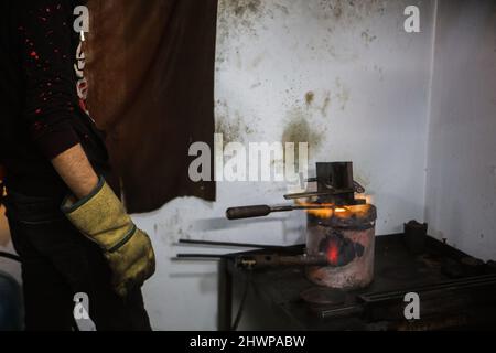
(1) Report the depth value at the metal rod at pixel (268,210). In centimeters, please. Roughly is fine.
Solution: 273 cm.
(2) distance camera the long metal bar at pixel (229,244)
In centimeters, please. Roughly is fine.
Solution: 308 cm.
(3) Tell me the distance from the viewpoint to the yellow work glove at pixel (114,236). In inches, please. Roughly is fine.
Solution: 88 in.
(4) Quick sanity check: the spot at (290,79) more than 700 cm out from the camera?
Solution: No.
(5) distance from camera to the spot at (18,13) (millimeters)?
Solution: 2041 mm.
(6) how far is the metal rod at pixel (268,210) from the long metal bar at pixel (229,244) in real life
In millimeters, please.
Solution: 419 mm.
